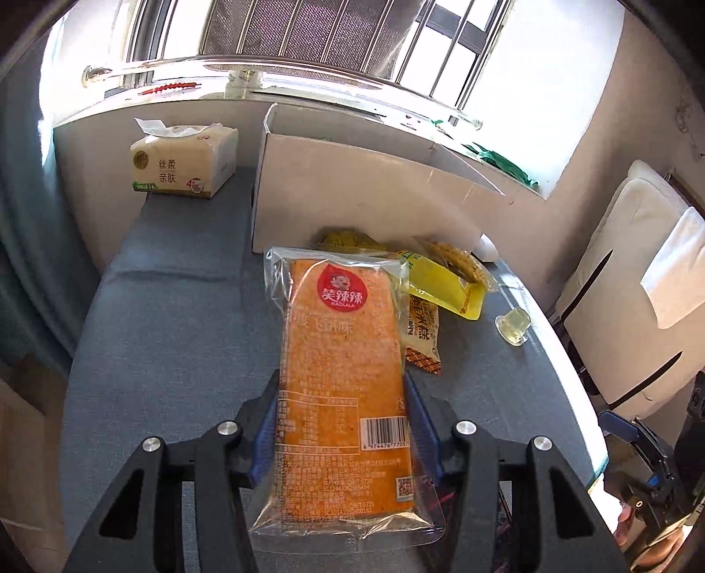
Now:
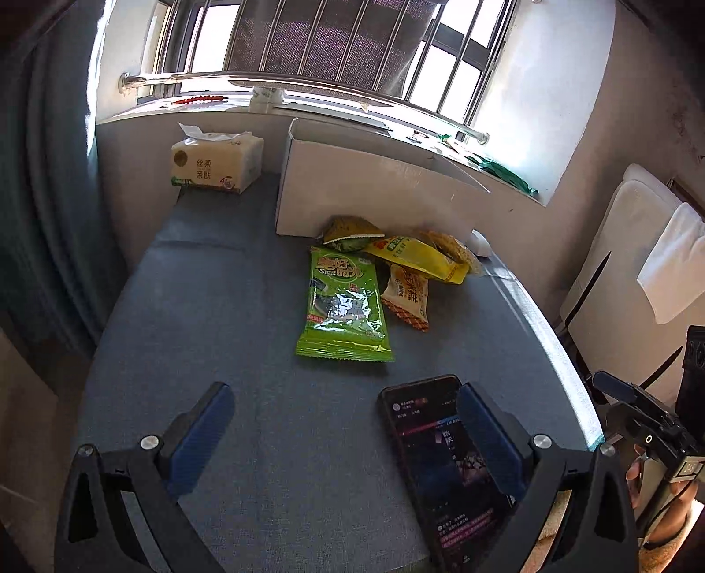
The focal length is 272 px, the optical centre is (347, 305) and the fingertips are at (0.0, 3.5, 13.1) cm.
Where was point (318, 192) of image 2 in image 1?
[304, 198]
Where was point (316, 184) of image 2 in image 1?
[300, 187]
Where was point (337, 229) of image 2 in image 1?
[330, 246]
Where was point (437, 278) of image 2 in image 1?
[453, 310]
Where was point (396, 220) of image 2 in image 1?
[398, 230]
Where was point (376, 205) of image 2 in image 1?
[375, 213]
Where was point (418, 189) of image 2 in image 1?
[426, 194]
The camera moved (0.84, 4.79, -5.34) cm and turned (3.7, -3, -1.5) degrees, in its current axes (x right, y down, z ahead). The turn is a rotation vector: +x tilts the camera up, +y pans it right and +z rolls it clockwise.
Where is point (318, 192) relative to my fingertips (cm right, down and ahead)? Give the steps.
Match in image 1: (304, 198)
Lens distortion: too large to triangulate
Depth by eye: about 28.5 cm
Right of the camera: about -3.2 cm
Down from the camera: about -12.6 cm
From the fingertips = (right, down, depth) - fingertips = (-3.2, -12.6, 28.5) - (0.0, 3.5, 13.1) = (-3.2, -16.1, 15.4) cm
If I closed now, would that point be between the fingertips? no
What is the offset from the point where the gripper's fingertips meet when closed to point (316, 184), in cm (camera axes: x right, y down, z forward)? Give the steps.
Match in image 1: (300, 187)
Lens distortion: too large to triangulate
Depth by eye: about 27.7 cm
Right of the camera: about -3.4 cm
Down from the camera: about -13.4 cm
From the fingertips = (right, down, depth) - fingertips = (-3.4, -13.4, 27.7) - (0.0, 3.5, 13.1) = (-3.4, -16.9, 14.6) cm
If I closed now, would that point be between the fingertips? no
